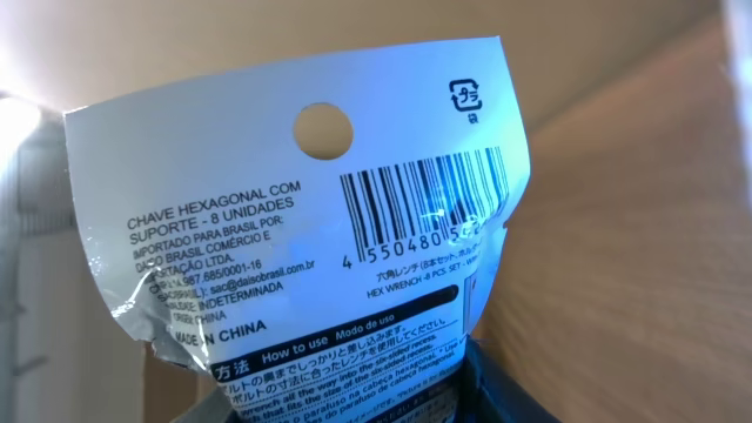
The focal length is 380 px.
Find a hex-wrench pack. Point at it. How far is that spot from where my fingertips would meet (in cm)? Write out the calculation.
Where the fingertips would meet: at (371, 350), depth ~ 9.5 cm
Hex-wrench pack: at (295, 223), depth ~ 6.2 cm
Forward = object depth - fingertip depth = 6.2 - 9.5 = -3.3 cm
Right of the fingertips ~ -1.2 cm
Down from the fingertips ~ -3.3 cm
Distance = sqrt(forward**2 + right**2 + down**2) = sqrt((-3.3)**2 + (-1.2)**2 + (-3.3)**2) = 4.8 cm
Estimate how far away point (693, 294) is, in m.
0.193
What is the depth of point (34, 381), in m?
1.796
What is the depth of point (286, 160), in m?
0.063
